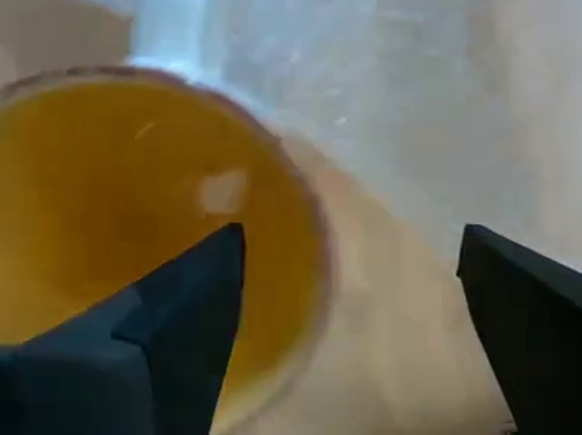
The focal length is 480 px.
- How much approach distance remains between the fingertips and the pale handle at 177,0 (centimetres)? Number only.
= 8.6
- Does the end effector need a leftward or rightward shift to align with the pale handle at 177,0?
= left
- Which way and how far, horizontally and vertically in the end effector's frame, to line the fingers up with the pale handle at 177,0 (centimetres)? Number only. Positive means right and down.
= -6.2, -5.3
